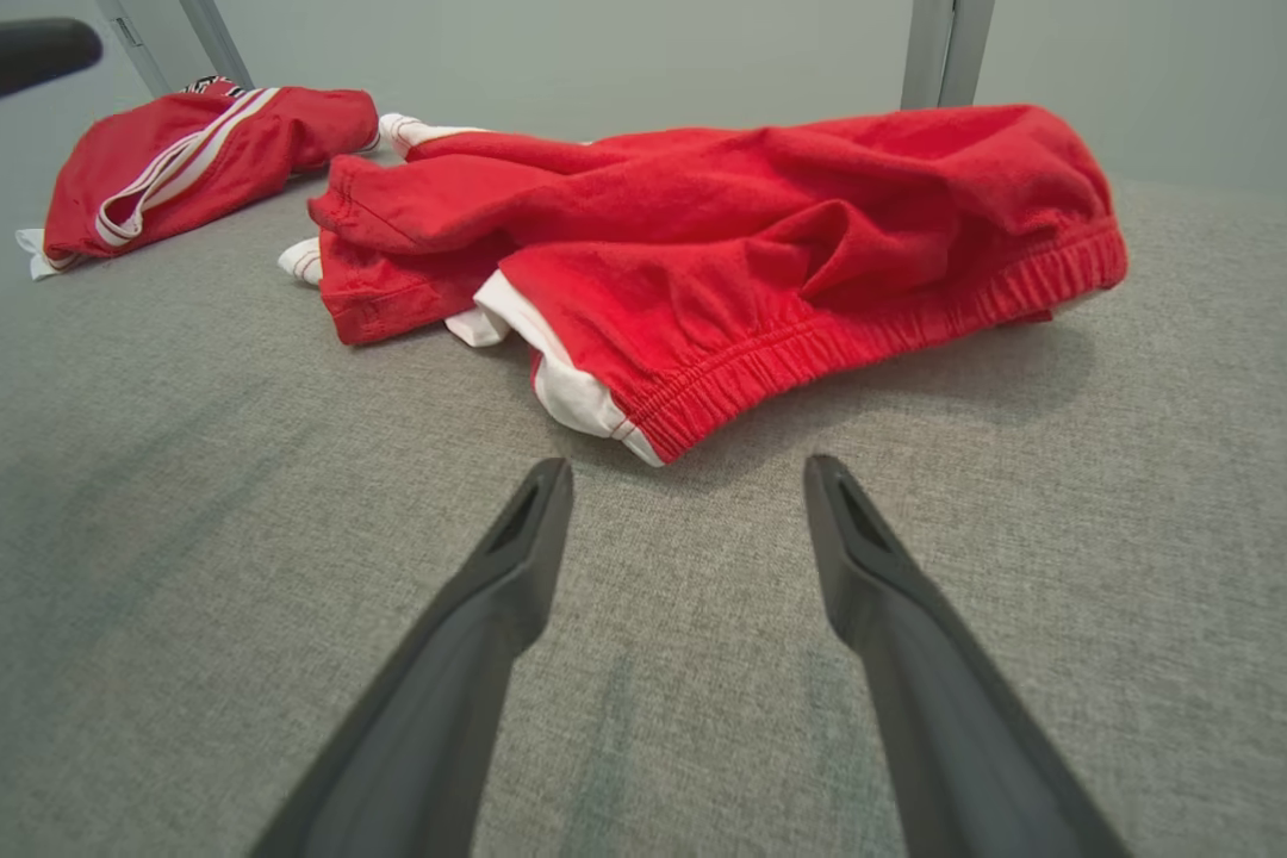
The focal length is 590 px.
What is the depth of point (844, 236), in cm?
15.4
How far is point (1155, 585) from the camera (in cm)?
13.1
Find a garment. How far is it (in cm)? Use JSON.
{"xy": [197, 153], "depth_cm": 35.5}
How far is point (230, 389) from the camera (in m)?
0.23
